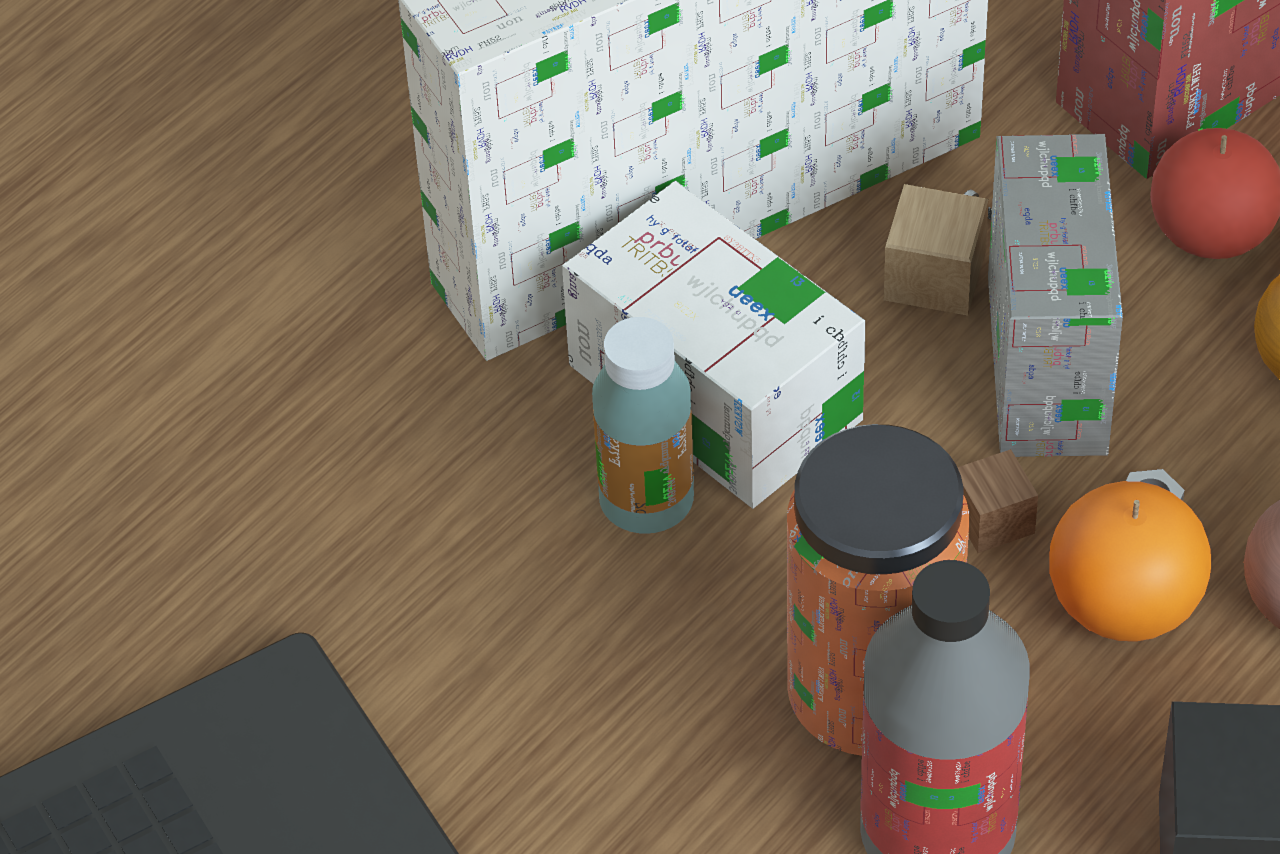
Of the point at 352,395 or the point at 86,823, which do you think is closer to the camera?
the point at 86,823

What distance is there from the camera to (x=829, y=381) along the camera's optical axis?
168.2 cm

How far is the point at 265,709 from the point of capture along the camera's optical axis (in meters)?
1.626

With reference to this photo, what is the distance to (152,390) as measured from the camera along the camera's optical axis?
1.754 meters

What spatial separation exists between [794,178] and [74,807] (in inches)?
17.97

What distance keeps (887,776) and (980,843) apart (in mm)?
57

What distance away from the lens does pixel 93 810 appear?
1.596m

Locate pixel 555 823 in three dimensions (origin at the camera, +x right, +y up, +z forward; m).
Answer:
(-0.036, -0.168, 1.599)

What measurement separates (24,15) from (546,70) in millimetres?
388

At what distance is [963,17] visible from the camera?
1761 millimetres

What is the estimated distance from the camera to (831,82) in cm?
174.4

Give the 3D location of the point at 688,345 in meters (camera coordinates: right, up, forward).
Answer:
(0.021, 0.036, 1.666)

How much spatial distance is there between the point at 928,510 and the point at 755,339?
0.182 meters

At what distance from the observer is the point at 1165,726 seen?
162.0cm

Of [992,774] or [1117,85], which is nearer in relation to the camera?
[992,774]

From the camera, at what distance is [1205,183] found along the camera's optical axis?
174.2 cm

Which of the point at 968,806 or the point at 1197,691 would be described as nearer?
the point at 968,806
